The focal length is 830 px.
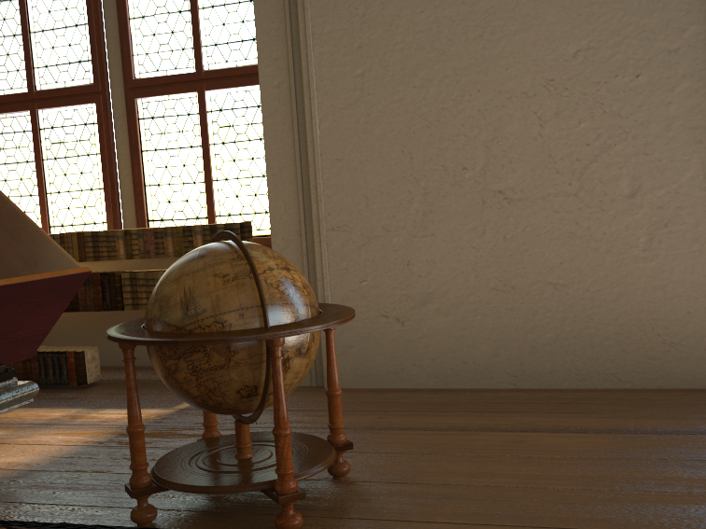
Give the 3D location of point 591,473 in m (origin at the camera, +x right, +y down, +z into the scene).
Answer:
(1.30, 1.14, 4.46)

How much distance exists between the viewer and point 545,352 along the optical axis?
21.1 ft

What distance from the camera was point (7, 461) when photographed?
17.9 ft

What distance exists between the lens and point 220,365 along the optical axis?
3.92 meters

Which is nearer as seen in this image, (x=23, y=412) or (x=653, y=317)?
(x=653, y=317)

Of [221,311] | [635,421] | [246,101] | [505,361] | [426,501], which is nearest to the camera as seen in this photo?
[221,311]

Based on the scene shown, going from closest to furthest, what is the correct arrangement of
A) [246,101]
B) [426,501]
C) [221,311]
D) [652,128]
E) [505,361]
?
1. [221,311]
2. [426,501]
3. [652,128]
4. [505,361]
5. [246,101]

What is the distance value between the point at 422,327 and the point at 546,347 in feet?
3.27

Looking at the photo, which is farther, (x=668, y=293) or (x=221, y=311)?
(x=668, y=293)

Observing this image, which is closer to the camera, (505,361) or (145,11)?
(505,361)

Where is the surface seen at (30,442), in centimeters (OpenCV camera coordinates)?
(-229, 127, 588)

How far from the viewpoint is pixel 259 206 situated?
8.09 metres

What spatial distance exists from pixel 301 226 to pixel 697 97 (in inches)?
127

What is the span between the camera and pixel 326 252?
271 inches

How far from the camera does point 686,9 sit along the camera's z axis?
5.94 m

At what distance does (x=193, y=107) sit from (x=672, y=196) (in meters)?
4.57

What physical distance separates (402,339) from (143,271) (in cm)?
268

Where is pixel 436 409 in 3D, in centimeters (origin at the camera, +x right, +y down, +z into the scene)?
(61, 106, 605)

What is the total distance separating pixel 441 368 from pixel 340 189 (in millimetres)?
1679

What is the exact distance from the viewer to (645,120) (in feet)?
19.9

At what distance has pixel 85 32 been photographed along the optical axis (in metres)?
8.47

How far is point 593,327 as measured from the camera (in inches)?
249

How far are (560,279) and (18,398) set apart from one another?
5.12 m
